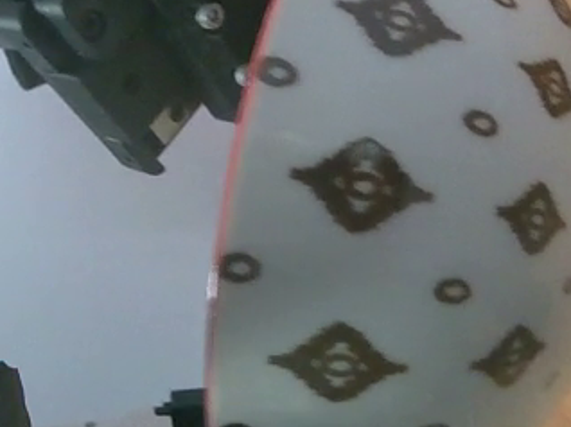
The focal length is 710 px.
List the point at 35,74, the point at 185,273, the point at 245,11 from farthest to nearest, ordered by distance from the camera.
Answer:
the point at 185,273 > the point at 35,74 > the point at 245,11

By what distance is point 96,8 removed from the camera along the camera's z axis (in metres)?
0.170

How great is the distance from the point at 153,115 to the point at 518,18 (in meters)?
0.131

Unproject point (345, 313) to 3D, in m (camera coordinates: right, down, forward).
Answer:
(0.007, 0.012, 0.084)

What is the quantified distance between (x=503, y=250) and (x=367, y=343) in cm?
2.0

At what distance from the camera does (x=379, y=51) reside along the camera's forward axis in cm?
8.4

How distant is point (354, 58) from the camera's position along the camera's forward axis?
83mm

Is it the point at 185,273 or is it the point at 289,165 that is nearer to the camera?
the point at 289,165

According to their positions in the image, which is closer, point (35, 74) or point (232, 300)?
point (232, 300)

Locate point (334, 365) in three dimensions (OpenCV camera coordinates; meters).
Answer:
(0.006, 0.018, 0.086)

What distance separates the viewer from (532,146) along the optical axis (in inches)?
3.41

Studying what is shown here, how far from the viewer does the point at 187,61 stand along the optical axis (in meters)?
0.197

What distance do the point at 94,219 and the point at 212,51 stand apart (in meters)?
0.500

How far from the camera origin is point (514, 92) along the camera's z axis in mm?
87

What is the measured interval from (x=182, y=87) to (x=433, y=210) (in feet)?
0.458

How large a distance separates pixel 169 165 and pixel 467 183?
1.914 feet

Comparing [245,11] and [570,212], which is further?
[245,11]

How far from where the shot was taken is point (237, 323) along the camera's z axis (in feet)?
0.276

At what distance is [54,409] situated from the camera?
739 mm

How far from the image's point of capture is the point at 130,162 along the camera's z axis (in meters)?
0.209

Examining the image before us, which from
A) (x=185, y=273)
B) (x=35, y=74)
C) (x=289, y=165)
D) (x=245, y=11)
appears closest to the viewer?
(x=289, y=165)

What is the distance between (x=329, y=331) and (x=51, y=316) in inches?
25.77

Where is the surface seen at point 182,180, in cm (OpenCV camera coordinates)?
(-9.5, -3.2, 66.3)
